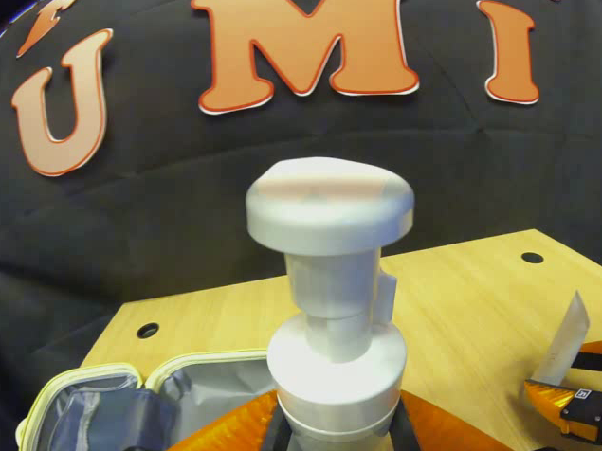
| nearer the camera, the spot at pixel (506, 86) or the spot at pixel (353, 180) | The spot at pixel (353, 180). |
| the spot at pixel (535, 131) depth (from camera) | 20 inches. |
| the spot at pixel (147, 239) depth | 23 inches. |
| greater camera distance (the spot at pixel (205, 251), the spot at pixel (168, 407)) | The spot at pixel (205, 251). |
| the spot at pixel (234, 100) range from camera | 19 inches. |
